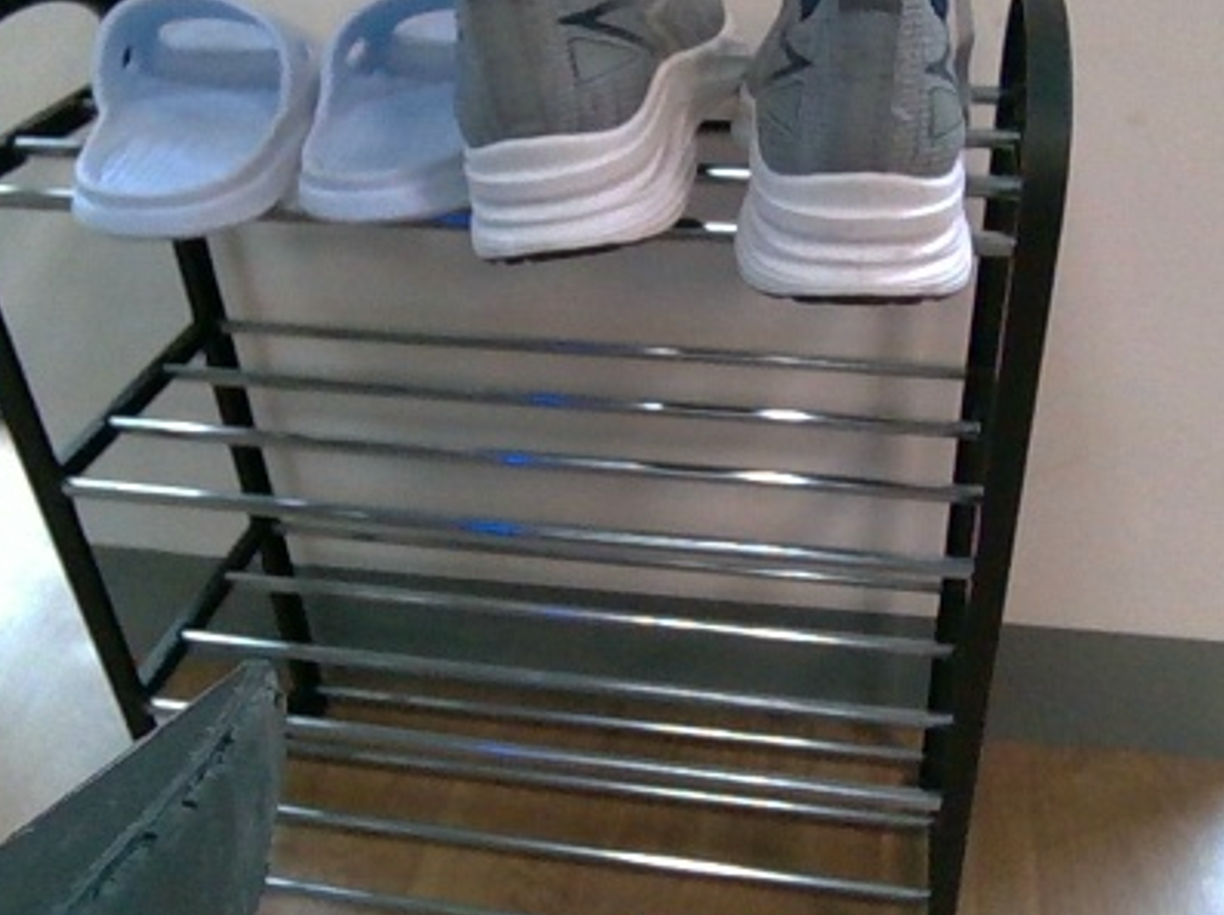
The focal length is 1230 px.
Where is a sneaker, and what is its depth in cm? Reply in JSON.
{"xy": [602, 56], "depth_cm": 47.4}
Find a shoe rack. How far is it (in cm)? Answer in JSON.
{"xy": [541, 802], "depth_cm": 89.9}
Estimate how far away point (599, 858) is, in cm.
84.9
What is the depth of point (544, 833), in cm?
87.6
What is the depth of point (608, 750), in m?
0.940
